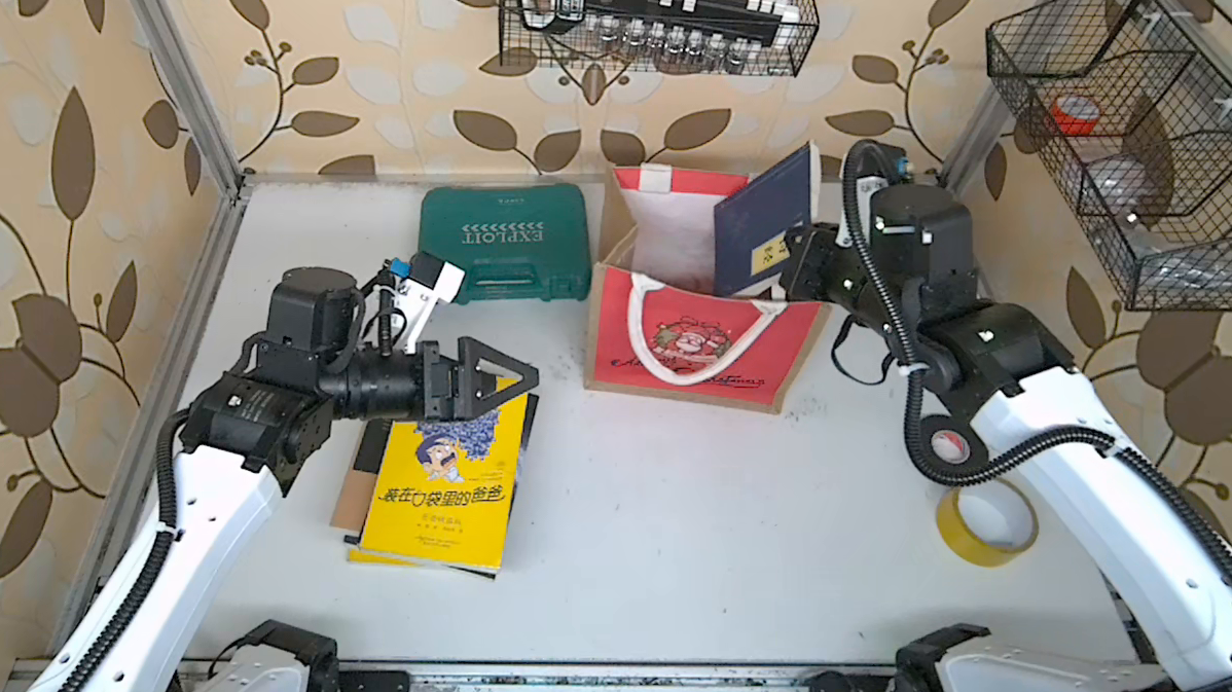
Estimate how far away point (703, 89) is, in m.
1.12
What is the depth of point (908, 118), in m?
1.17
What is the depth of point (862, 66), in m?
1.09
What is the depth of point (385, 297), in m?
0.64
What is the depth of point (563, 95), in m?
1.13
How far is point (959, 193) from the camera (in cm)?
124.1
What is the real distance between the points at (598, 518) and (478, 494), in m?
0.18
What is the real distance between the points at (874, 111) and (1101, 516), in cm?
80.4
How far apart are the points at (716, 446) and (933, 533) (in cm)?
25.7
